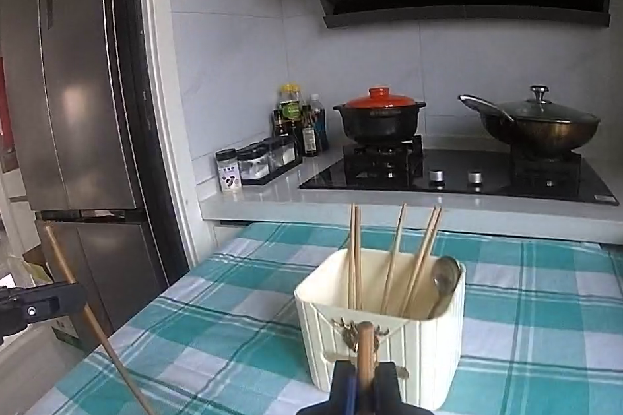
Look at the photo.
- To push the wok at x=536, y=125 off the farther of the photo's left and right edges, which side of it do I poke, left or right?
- right
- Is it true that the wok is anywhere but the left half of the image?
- yes
